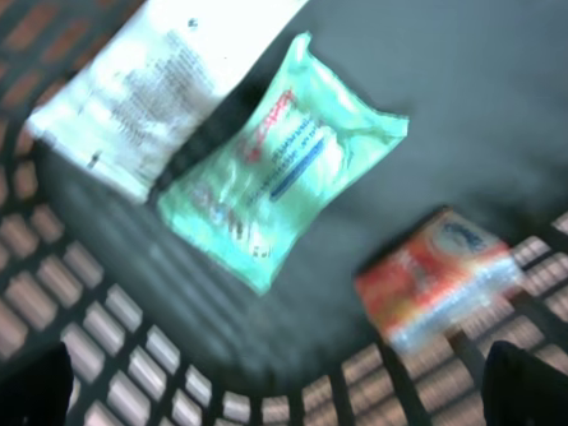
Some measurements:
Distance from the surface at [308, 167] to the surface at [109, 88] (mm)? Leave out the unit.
114
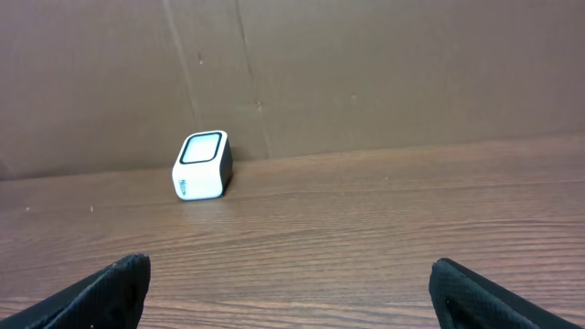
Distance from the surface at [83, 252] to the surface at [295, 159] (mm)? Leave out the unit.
402
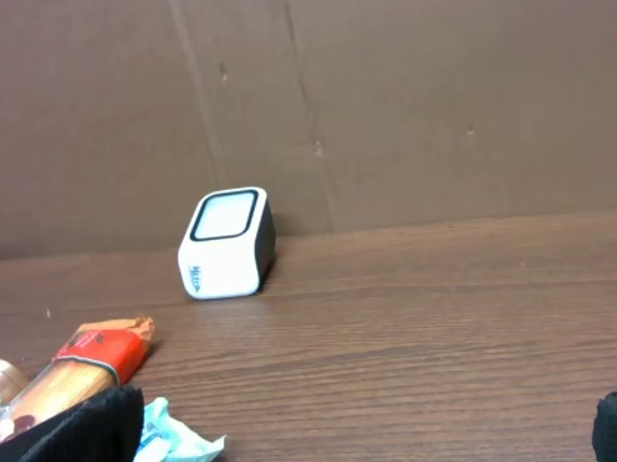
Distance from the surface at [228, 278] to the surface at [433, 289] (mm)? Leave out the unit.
225
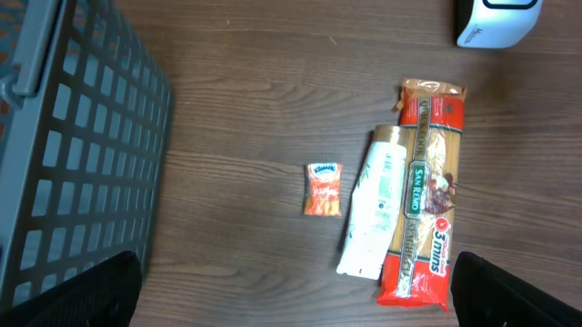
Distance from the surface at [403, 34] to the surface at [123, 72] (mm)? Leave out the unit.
401
